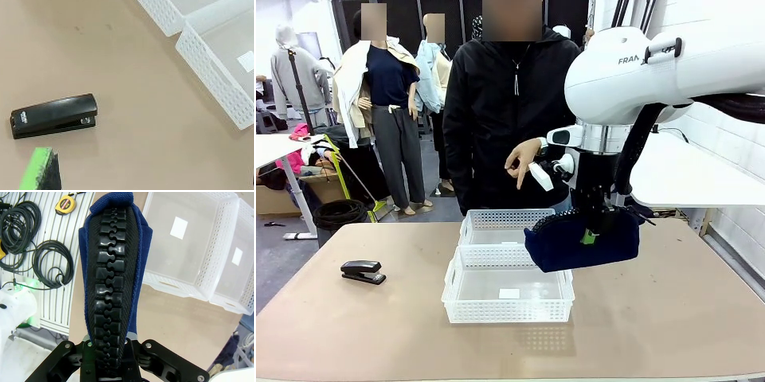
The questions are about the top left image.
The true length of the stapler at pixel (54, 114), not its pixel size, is 4.6 inches.
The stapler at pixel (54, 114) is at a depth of 18.3 inches.
